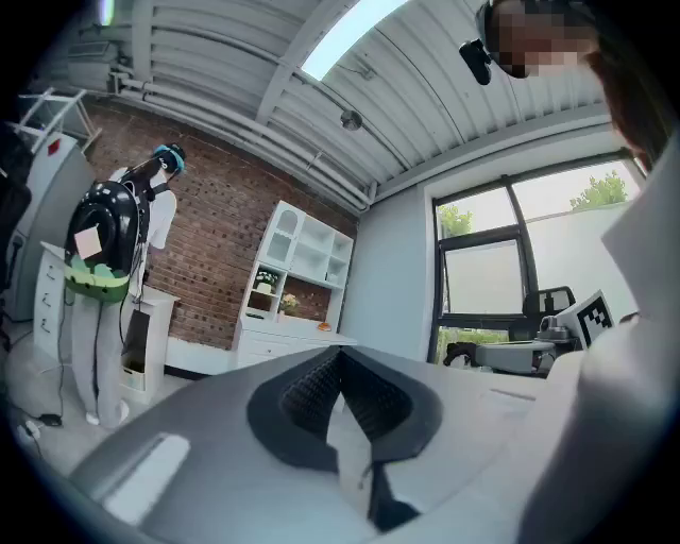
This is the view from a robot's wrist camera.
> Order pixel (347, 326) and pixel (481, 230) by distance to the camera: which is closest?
pixel (481, 230)
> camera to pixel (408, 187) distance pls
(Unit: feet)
6.7 ft
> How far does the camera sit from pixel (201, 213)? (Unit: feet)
4.1 ft
